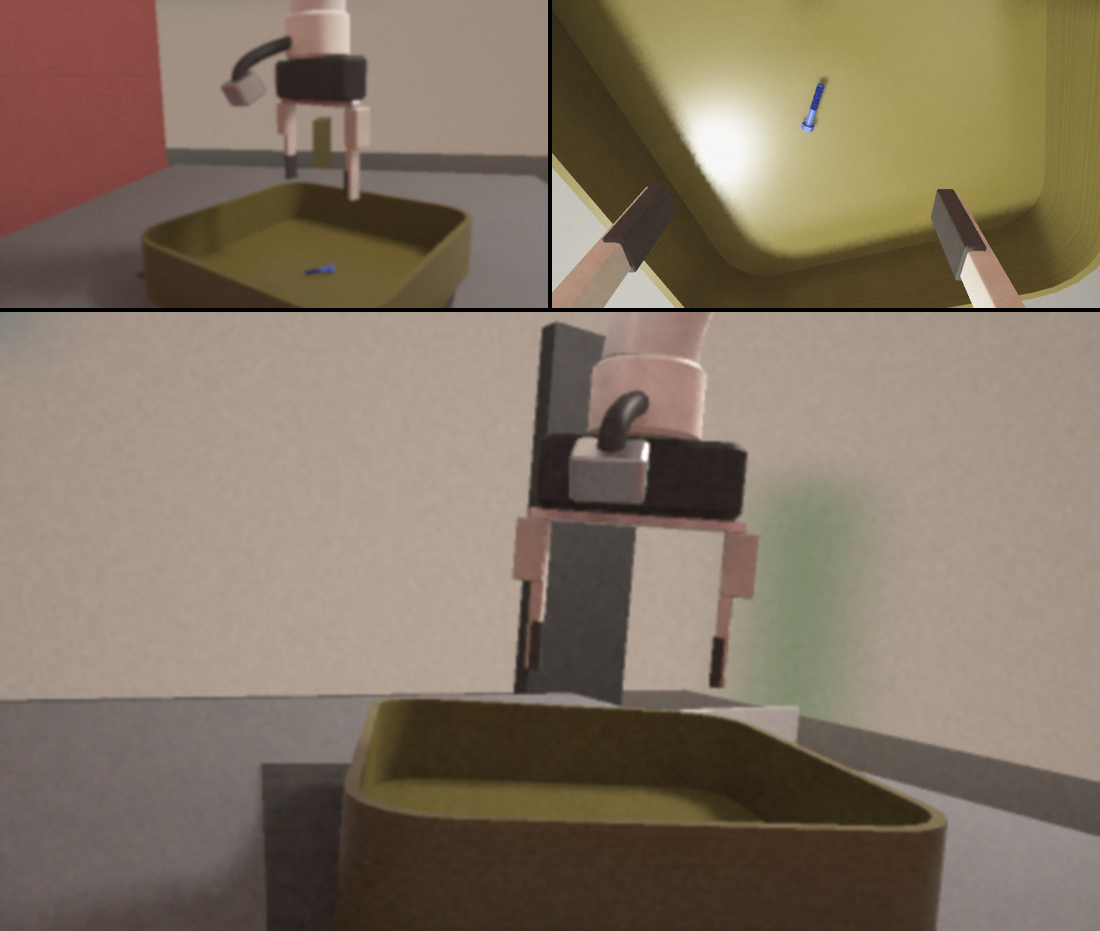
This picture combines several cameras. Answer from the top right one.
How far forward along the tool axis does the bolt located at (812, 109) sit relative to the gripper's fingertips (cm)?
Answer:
Roughly 9.5 cm.
